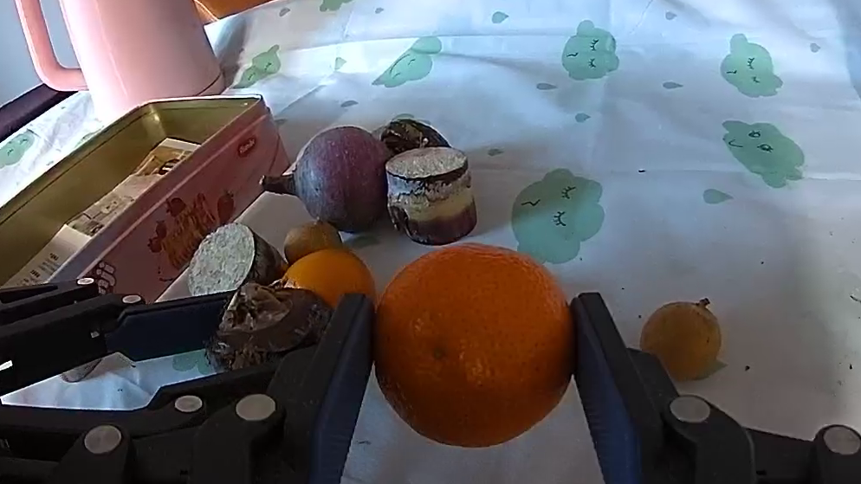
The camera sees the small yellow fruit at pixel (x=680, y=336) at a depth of 149 millimeters.
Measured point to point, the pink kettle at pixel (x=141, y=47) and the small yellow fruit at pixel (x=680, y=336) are 473 millimeters apart.
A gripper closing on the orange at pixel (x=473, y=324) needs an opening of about 42 millimeters.
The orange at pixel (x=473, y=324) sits 101 millimeters from the camera.
